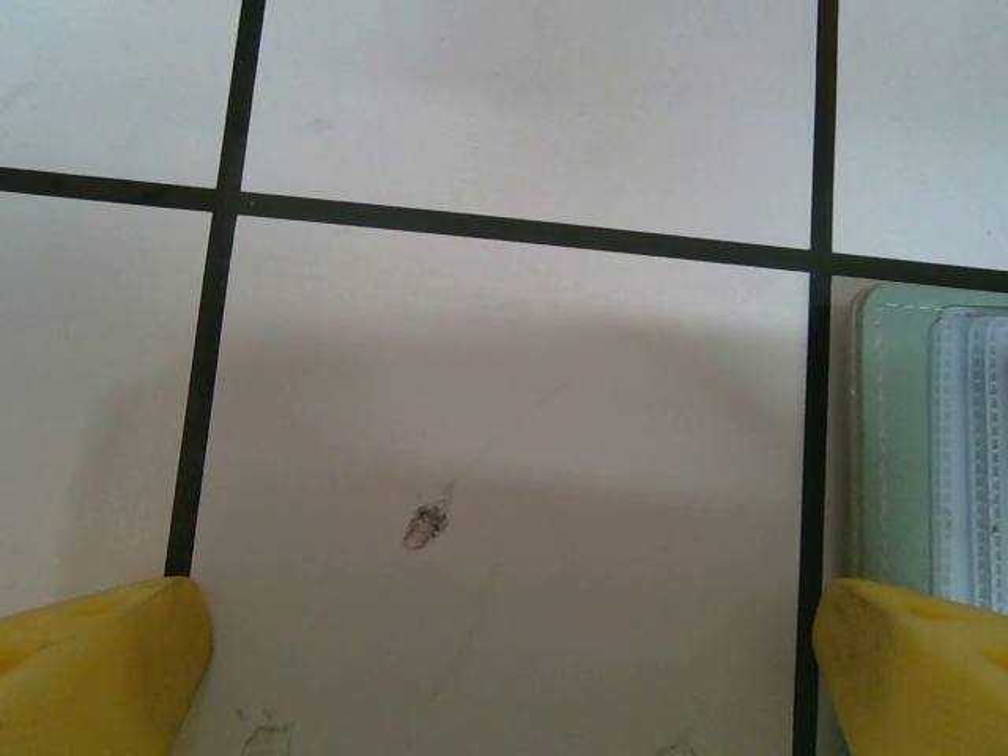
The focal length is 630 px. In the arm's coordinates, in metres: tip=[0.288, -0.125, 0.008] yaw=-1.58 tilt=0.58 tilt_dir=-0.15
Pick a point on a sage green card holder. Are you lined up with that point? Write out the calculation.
Sage green card holder: at (898, 315)
Spot straight below the gripper: (508, 603)
Error right in the image ≈ 0.067 m
Error up in the image ≈ 0.047 m
Image right, in the arm's axes = (cos(yaw), sin(yaw)) = (cos(-1.58), sin(-1.58)) = (-0.009, -1.000)
Image up, in the arm's axes = (-sin(yaw), cos(yaw)) = (1.000, -0.009)
Move = error right × image right + error up × image up = 0.067 × (-0.009, -1.000) + 0.047 × (1.000, -0.009) = (0.046, -0.067) m
New position = tip + move = (0.288, -0.125) + (0.046, -0.067) = (0.334, -0.192) m
Length of the move = √(0.046² + (-0.067)²) = 0.081 m
Lined up (within 0.02 m)? 0.081 ≥ 0.02, so no
